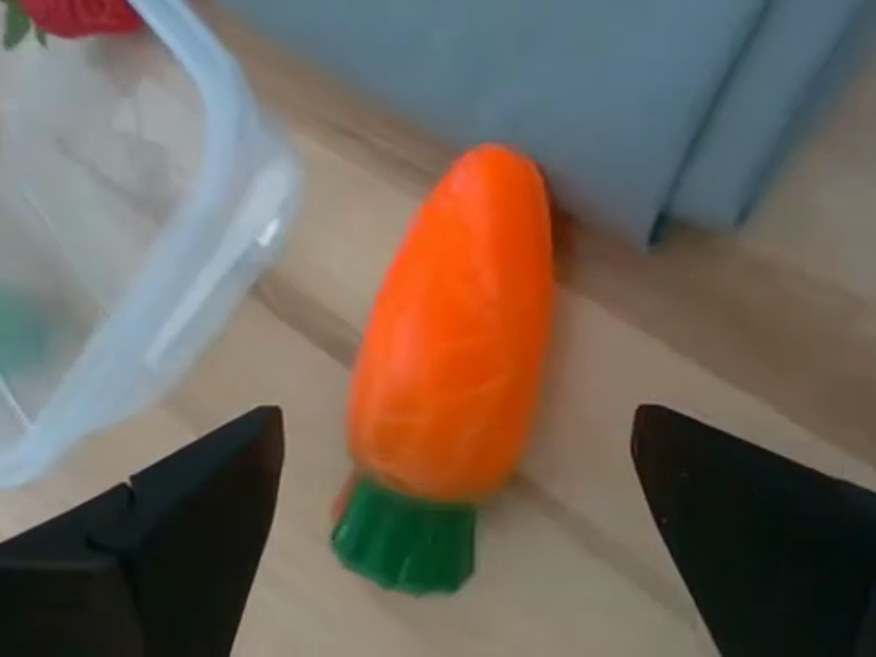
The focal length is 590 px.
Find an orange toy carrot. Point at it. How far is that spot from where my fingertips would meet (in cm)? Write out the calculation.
Where the fingertips would meet: at (464, 437), depth ≈ 11.0 cm
Orange toy carrot: at (444, 393), depth ≈ 11.3 cm
Forward = object depth - fingertip depth = 11.3 - 11.0 = 0.3 cm
Right of the fingertips ≈ -0.4 cm
Down from the fingertips ≈ -0.8 cm
Distance = √(forward² + right² + down²) = √(0.3² + (-0.4)² + (-0.8)²) = 0.9 cm
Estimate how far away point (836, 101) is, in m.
0.108
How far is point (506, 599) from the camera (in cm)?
13.6
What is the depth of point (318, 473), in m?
0.160
